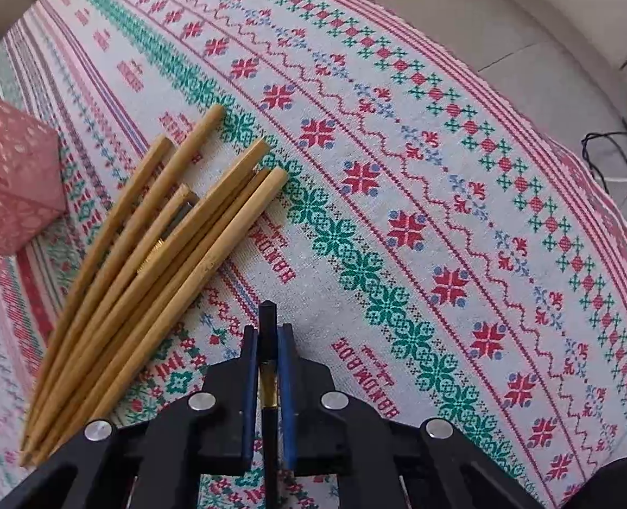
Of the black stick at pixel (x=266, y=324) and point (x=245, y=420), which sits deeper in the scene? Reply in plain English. The black stick at pixel (x=266, y=324) is more distant.
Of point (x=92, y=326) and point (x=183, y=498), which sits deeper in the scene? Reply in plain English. Point (x=92, y=326) is more distant.
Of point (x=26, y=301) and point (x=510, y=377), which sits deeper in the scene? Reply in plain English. Point (x=26, y=301) is more distant.
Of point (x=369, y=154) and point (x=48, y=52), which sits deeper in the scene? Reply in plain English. Point (x=48, y=52) is more distant.
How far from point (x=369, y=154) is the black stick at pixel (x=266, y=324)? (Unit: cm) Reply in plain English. My estimate is 8 cm.
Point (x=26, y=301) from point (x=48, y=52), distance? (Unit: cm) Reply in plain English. Around 23 cm, point to point.
